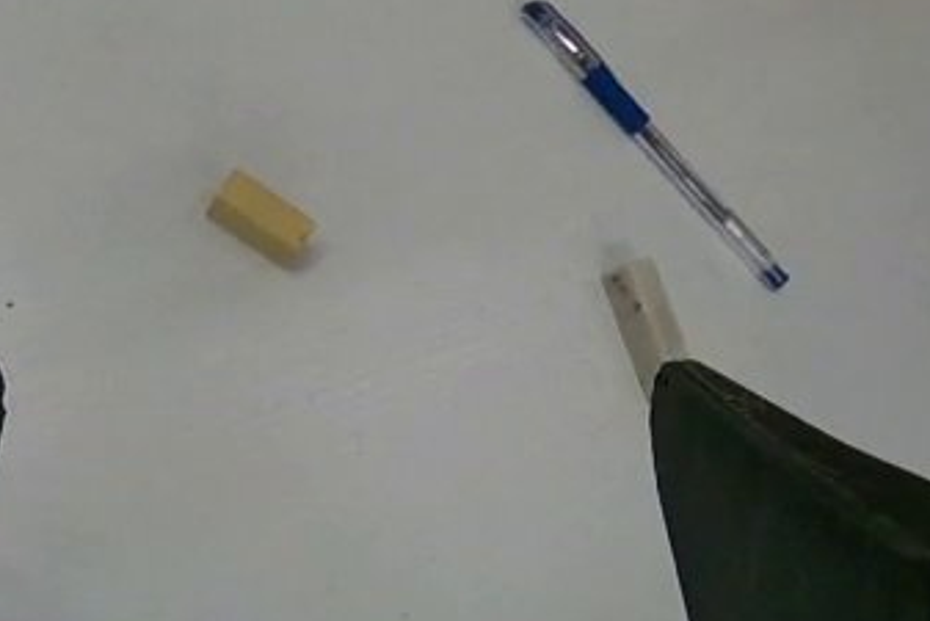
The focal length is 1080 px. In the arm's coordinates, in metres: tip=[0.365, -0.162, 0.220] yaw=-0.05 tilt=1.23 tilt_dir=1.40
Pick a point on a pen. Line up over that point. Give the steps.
Pen: pixel (556, 31)
Where the gripper would land: (125, 507)
Error right in the image: about 0.149 m
Error up in the image: about 0.185 m
Image right, in the arm's axes = (cos(yaw), sin(yaw)) = (cos(-0.05), sin(-0.05)) = (0.999, -0.050)
Image up, in the arm's axes = (-sin(yaw), cos(yaw)) = (0.050, 0.999)
Move = error right * image right + error up * image up = 0.149 * (0.999, -0.050) + 0.185 * (0.050, 0.999) = (0.158, 0.177) m
New position = tip + move = (0.365, -0.162) + (0.158, 0.177) = (0.523, 0.015) m
Length of the move = sqrt(0.158^2 + 0.177^2) = 0.237 m
Lined up already (within 0.02 m)? 0.237 >= 0.02, so no
